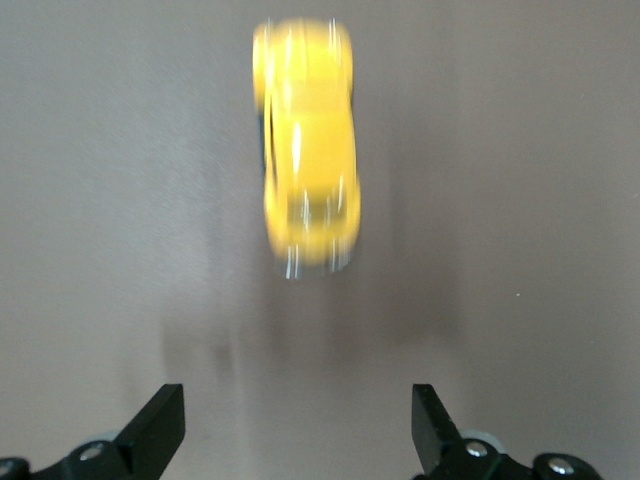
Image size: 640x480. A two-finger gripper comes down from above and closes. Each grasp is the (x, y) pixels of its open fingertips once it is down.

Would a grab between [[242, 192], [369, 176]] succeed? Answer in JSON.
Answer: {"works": true}

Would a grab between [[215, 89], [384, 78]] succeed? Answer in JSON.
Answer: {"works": true}

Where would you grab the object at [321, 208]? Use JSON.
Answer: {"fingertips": [[240, 154], [369, 150]]}

